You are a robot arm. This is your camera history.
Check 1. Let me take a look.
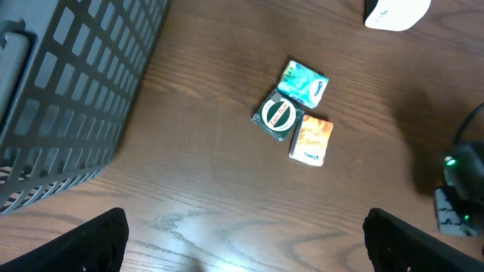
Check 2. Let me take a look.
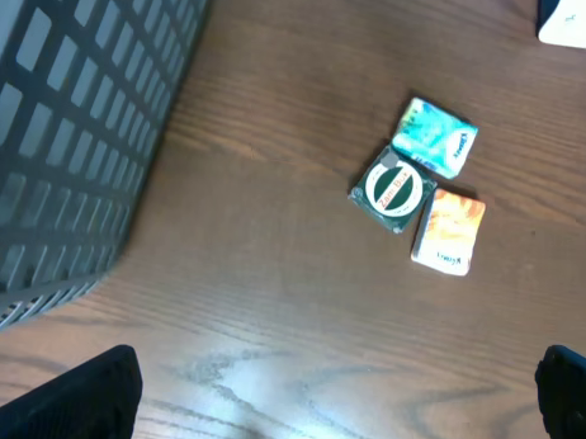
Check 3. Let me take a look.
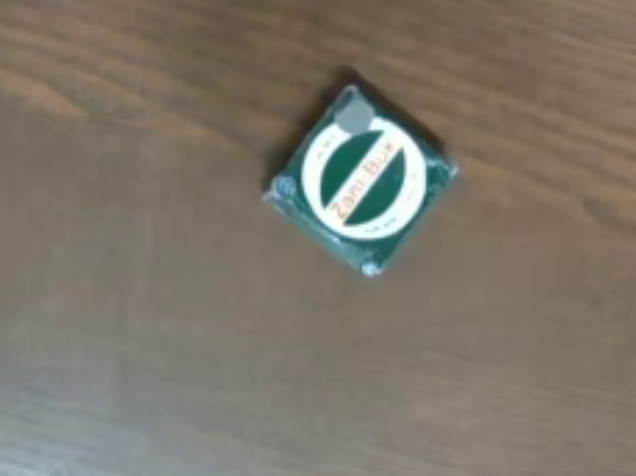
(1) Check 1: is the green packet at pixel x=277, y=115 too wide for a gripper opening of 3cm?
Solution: Yes.
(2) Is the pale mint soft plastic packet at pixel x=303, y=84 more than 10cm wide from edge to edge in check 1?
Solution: No.
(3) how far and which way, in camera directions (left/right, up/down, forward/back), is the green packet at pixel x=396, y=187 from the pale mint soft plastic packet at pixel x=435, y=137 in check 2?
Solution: Left: 3.8cm; down: 4.8cm; back: 0.0cm.
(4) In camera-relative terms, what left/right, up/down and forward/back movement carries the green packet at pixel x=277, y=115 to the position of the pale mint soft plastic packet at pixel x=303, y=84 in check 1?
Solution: Right: 4.2cm; up: 5.2cm; back: 0.0cm.
